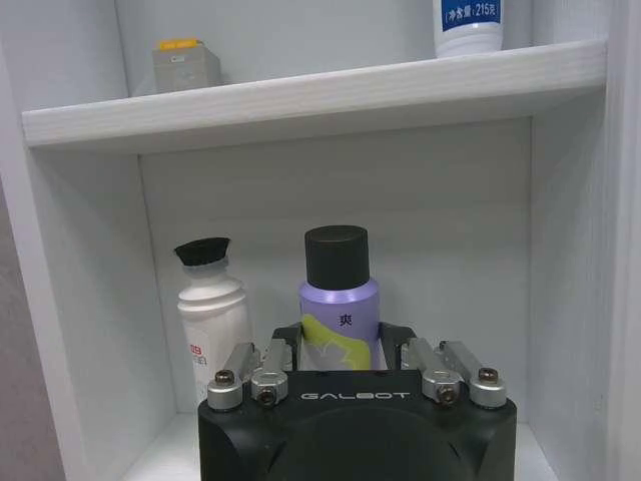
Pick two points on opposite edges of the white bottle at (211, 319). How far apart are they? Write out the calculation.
Actual size ≈ 3.6 cm
Opposite edges: (183, 325), (248, 312)
Apparent size = sqrt((248 - 183)^2 + (325 - 312)^2) = 66 px
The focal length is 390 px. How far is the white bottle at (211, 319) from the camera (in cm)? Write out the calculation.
Depth = focal length * actual size / apparent size = 390 * 3.6 / 66 = 21.3 cm
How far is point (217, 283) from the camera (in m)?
0.22
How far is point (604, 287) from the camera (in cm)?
15.3
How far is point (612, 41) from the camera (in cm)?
13.8
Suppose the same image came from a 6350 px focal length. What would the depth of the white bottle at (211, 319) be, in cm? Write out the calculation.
Depth = focal length * actual size / apparent size = 6350 * 3.6 / 66 = 346.4 cm
